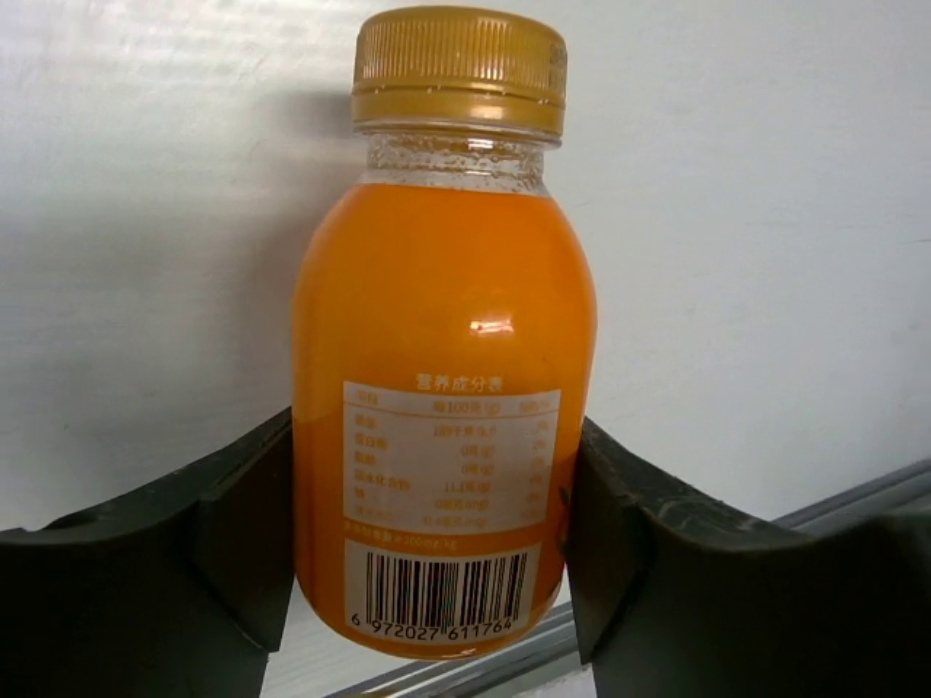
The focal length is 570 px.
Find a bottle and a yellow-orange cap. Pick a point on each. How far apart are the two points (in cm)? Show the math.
Bottle: at (444, 297), depth ≈ 9.2 cm
Yellow-orange cap: at (434, 66), depth ≈ 9.2 cm
Offset across the image ≈ 3.7 cm
Depth offset = 9.2 - 9.2 = 0.0 cm
Distance = sqrt(offset across the image^2 + depth offset^2) = sqrt(3.7^2 + 0.0^2) = 3.7 cm
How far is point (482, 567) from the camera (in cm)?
10.4
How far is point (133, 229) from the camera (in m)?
0.133
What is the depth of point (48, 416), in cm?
13.8
